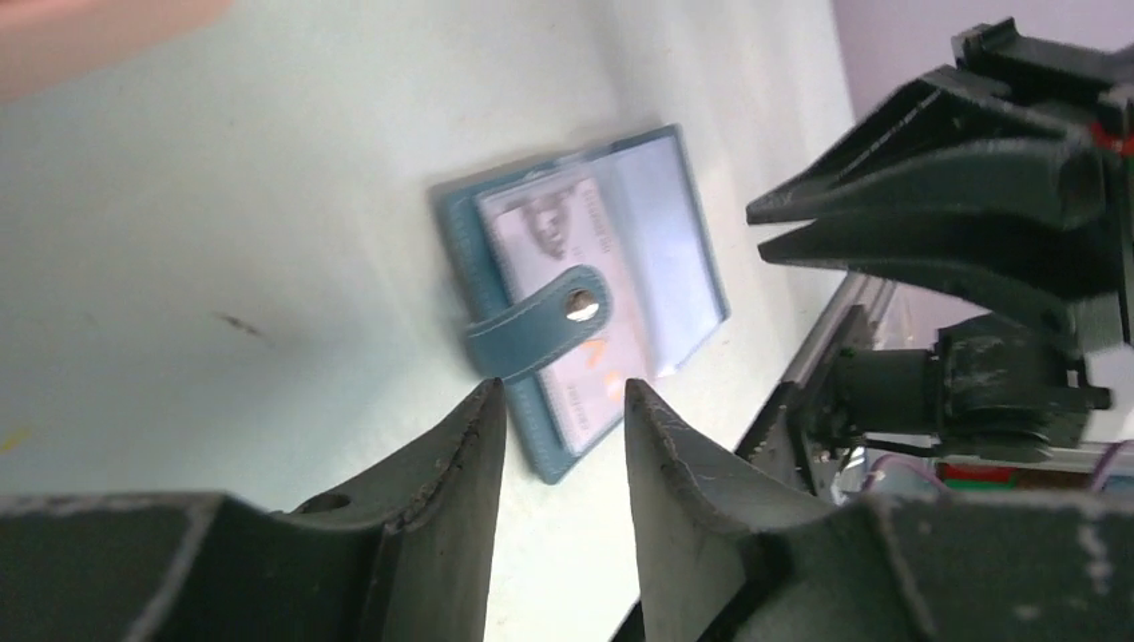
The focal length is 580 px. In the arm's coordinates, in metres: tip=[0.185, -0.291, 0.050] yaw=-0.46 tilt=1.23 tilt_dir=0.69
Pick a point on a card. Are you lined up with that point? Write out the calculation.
Card: pixel (544, 217)
Going straight down, the gripper lands at: (456, 395)
Error right in the picture ≈ 0.027 m
Error up in the picture ≈ 0.061 m
Picture right, in the arm's axes = (cos(yaw), sin(yaw)) = (cos(-0.46), sin(-0.46)) = (0.896, -0.444)
Picture up, in the arm's axes = (-sin(yaw), cos(yaw)) = (0.444, 0.896)
Move = error right · picture right + error up · picture up = 0.027 · (0.896, -0.444) + 0.061 · (0.444, 0.896) = (0.051, 0.043) m
Goal = tip + move = (0.185, -0.291) + (0.051, 0.043) = (0.236, -0.248) m
Length of the move = √(0.051² + 0.043²) = 0.067 m
Lined up (within 0.02 m)? 0.067 ≥ 0.02, so no
